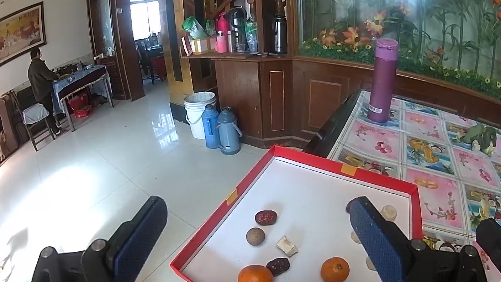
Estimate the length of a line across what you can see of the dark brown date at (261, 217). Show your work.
Physical span ≈ 2.8 cm
Edges: (254, 217), (276, 217)
Apparent span = 276 − 254 = 22 px
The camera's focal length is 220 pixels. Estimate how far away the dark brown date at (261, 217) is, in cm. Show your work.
Depth = focal length × physical span ÷ apparent span = 220 × 2.8 ÷ 22 = 28.0 cm
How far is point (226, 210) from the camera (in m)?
0.273
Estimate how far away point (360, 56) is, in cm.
127.0
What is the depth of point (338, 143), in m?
0.438
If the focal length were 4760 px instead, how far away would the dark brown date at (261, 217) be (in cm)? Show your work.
Depth = focal length × physical span ÷ apparent span = 4760 × 2.8 ÷ 22 = 605.8 cm
